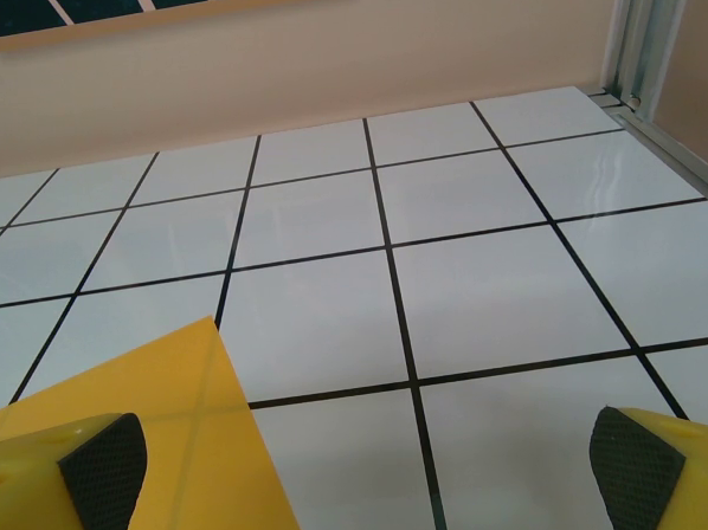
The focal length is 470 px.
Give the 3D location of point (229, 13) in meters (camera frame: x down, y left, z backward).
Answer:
(-0.220, 0.109, -0.406)

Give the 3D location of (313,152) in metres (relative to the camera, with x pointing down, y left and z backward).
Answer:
(-0.097, 0.035, -0.401)

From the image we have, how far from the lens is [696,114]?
1.141ft

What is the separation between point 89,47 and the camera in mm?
416

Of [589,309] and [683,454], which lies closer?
[683,454]

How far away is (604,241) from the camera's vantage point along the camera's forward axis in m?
0.264

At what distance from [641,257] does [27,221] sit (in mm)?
441

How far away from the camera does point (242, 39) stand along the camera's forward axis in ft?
1.370

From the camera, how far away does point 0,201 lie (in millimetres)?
414

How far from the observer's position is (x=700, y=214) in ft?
0.886

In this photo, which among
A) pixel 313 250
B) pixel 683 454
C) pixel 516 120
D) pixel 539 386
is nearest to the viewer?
pixel 683 454

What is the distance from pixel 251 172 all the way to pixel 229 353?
193 mm

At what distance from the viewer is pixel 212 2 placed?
402 mm

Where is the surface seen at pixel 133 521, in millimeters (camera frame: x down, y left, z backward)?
(100, 86, -181)

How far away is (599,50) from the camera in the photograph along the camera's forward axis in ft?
1.435

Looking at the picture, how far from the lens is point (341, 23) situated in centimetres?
41.4

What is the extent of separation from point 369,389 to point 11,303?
0.804 ft

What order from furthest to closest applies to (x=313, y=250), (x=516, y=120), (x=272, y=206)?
(x=516, y=120) > (x=272, y=206) > (x=313, y=250)

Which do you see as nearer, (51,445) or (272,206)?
(51,445)

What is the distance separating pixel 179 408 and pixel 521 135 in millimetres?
316

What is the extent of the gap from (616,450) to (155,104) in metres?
0.472

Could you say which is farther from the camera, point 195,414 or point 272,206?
point 272,206

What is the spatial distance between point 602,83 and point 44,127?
1.795 ft
